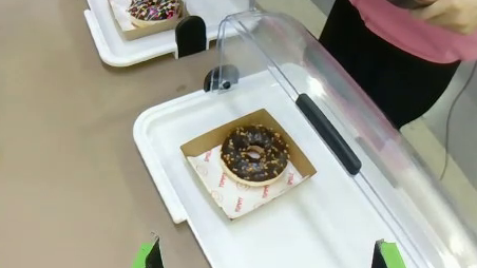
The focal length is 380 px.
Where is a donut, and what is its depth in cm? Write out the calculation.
Position in the image: (253, 152)
Edge pixels: (221, 155), (288, 155)
Size in the image = 288 - 221 = 67 px
Real size: about 9.2 cm
Depth = focal length * real size / size in the image = 380 * 9.2 / 67 = 52.2 cm
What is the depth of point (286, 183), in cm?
51.6
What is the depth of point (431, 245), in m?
0.313
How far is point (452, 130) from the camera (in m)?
1.958
